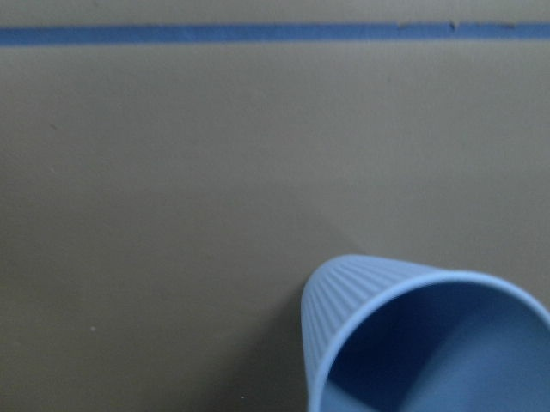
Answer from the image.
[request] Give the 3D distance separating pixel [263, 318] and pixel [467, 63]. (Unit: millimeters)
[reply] Around 181mm.
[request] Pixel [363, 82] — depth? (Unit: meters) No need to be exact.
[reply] 0.22m, roughly.
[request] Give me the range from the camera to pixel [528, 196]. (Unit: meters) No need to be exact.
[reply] About 0.23m.
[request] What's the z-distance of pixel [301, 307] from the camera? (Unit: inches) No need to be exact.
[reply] It's about 9in away.
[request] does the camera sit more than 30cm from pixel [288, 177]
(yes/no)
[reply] No
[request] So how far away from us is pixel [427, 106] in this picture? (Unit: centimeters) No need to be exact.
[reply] That's 22cm.
